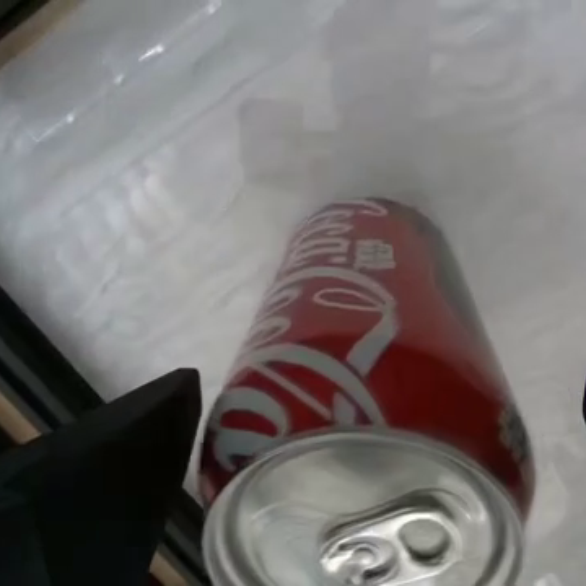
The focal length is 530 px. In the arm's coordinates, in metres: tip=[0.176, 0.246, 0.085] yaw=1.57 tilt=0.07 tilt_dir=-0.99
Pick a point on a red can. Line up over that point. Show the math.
Red can: at (368, 352)
Where the gripper would land: (387, 390)
Offset right in the image: about -0.004 m
Offset up in the image: about 0.016 m
Image right, in the arm's axes = (cos(yaw), sin(yaw)) = (cos(1.57), sin(1.57)) = (0.001, 1.000)
Image up, in the arm's axes = (-sin(yaw), cos(yaw)) = (-1.000, 0.001)
Move = offset right * image right + offset up * image up = -0.004 * (0.001, 1.000) + 0.016 * (-1.000, 0.001) = (-0.016, -0.004) m
New position = tip + move = (0.176, 0.246) + (-0.016, -0.004) = (0.160, 0.242) m
Length of the move = sqrt((-0.016)^2 + (-0.004)^2) = 0.016 m
Lined up before the move (within 0.02 m)? 0.016 < 0.02, so yes
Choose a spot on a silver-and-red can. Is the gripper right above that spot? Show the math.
Silver-and-red can: at (368, 461)
Where the gripper would land: (387, 390)
Offset right in the image: about -0.004 m
Offset up in the image: about 0.006 m, after correcting for the viewing angle (in raw pixels, the point is below the landing spot)
Image right, in the arm's axes = (cos(yaw), sin(yaw)) = (cos(1.57), sin(1.57)) = (0.001, 1.000)
Image up, in the arm's axes = (-sin(yaw), cos(yaw)) = (-1.000, 0.001)
Move = offset right * image right + offset up * image up = -0.004 * (0.001, 1.000) + 0.006 * (-1.000, 0.001) = (-0.006, -0.004) m
New position = tip + move = (0.176, 0.246) + (-0.006, -0.004) = (0.170, 0.242) m
Length of the move = sqrt((-0.006)^2 + (-0.004)^2) = 0.007 m
Lined up (within 0.02 m)? 0.007 < 0.02, so yes
